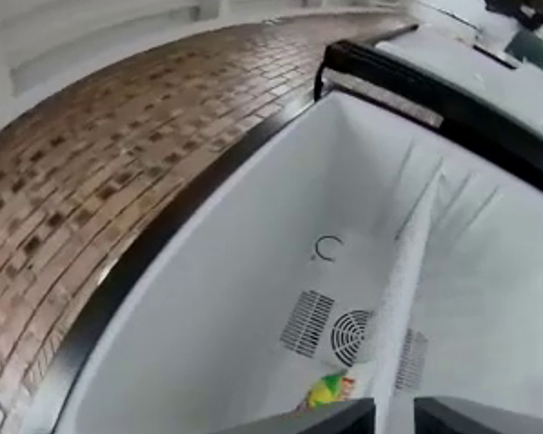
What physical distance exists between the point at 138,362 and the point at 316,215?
0.26m

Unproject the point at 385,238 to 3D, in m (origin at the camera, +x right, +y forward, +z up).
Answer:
(0.163, 0.373, -0.029)

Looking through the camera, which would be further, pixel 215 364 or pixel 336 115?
pixel 336 115

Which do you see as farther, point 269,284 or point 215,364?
point 269,284

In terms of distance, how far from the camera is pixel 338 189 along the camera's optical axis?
0.38m

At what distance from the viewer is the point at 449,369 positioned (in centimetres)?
25.7

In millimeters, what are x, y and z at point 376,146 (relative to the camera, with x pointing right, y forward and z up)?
(118, 308, 88)

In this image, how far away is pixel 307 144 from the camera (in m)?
0.28

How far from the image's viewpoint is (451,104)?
0.796ft

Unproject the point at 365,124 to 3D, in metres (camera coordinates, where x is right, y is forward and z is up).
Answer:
(0.101, 0.302, 0.110)

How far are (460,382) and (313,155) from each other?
335mm

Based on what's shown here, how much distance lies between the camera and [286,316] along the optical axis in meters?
0.31

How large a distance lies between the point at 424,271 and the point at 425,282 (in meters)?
0.02

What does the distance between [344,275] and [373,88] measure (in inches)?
9.06

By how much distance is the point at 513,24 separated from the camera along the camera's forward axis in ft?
6.70

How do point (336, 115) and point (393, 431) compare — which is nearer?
point (393, 431)

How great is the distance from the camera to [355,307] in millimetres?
314

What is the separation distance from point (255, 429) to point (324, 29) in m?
2.52

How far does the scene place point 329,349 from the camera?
0.28 m

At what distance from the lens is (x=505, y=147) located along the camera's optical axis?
0.738 ft

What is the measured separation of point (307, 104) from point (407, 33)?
286mm
